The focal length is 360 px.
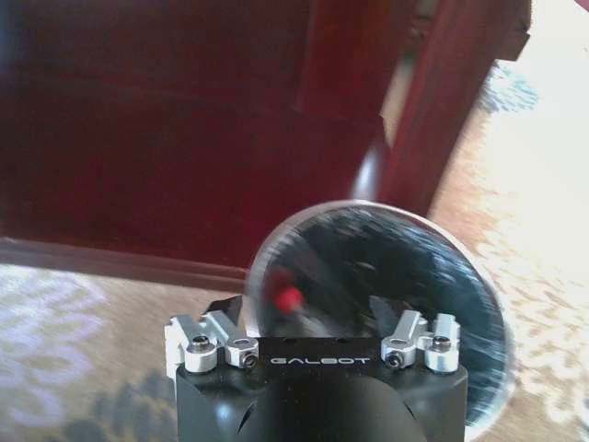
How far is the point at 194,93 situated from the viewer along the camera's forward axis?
27.99 inches

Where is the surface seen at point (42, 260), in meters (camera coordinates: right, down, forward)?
(-0.368, 0.054, 0.528)

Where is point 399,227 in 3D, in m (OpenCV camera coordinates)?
(0.117, 0.004, 0.386)

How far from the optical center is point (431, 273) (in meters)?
0.396

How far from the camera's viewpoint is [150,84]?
0.706 m

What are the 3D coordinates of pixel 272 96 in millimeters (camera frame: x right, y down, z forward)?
(-37, -258, 727)

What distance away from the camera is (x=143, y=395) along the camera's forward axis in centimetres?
45.5

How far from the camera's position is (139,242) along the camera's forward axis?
56.0 centimetres

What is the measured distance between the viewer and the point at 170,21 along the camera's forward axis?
2.152 feet

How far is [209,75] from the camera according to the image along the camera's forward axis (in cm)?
71.1

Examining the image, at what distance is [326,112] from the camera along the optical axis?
0.744 metres

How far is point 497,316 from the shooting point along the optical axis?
13.08 inches
